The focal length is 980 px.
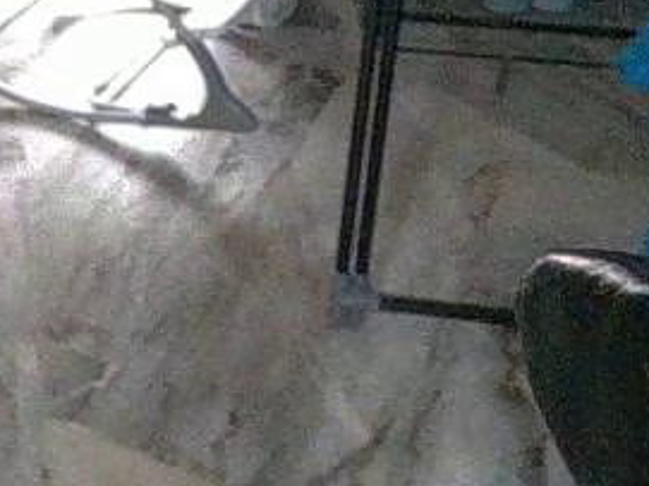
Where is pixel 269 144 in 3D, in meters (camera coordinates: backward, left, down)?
(-1.497, 0.087, -0.150)

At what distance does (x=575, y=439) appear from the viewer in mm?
99

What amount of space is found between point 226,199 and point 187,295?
0.680 ft

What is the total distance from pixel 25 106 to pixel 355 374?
28.34 inches

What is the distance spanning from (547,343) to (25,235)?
1.240 m

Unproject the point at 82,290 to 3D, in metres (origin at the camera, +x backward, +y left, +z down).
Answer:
(-1.203, 0.305, 0.061)

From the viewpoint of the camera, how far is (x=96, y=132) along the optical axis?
1471 mm

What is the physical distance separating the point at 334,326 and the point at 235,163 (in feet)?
1.159

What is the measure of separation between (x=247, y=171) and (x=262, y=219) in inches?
4.39

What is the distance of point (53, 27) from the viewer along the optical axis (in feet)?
5.586

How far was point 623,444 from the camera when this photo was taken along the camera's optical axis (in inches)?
3.55

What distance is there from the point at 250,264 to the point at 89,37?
2.149 feet

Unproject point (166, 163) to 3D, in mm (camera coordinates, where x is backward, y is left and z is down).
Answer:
(-1430, 236, -117)

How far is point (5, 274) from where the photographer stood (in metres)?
1.208

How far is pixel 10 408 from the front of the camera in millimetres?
1049

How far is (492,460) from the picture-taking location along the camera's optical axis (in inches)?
42.84

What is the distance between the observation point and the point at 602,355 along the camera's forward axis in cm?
9.3

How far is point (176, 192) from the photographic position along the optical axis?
1377 mm
